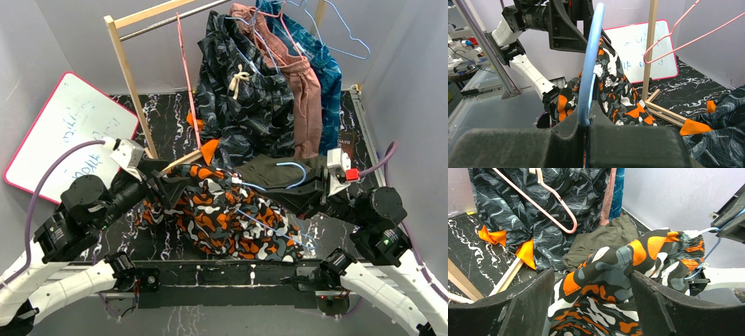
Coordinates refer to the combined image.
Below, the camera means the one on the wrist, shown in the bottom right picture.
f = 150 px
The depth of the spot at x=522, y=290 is 8.7 centimeters.
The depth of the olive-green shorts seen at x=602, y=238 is 55.9 centimeters.
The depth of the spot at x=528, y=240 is 51.9 centimeters.
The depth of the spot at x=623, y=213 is 84.8 centimeters.
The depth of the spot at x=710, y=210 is 61.8 centimeters.
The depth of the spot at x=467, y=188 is 55.8 centimeters.
